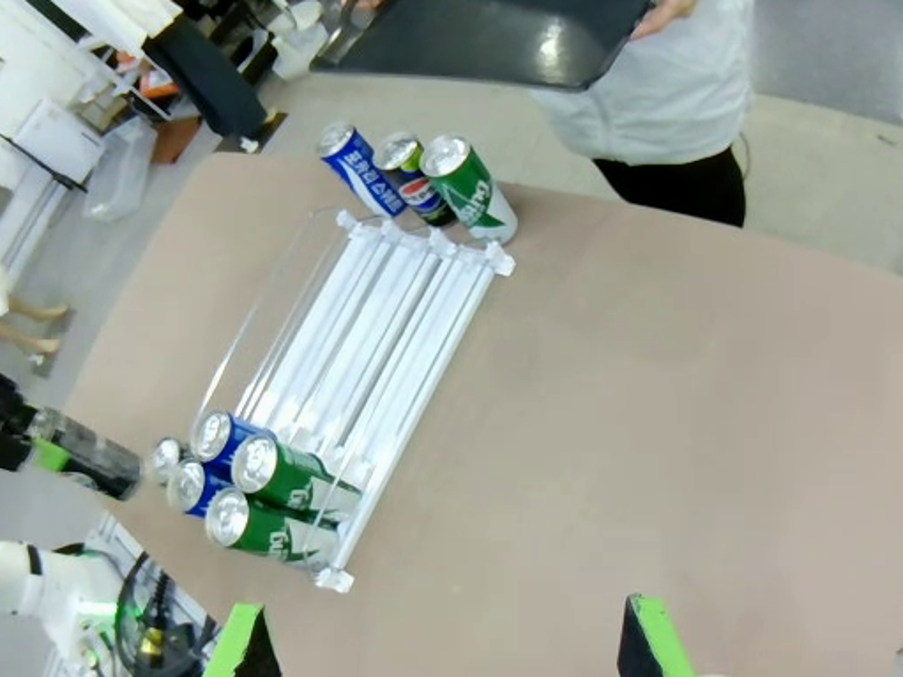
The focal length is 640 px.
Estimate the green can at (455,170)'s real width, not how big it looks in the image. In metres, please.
0.048 metres.
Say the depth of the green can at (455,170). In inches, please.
22.3 inches.
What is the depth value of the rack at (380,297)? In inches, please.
28.1 inches.
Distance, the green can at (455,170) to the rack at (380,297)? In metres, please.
0.195 metres.
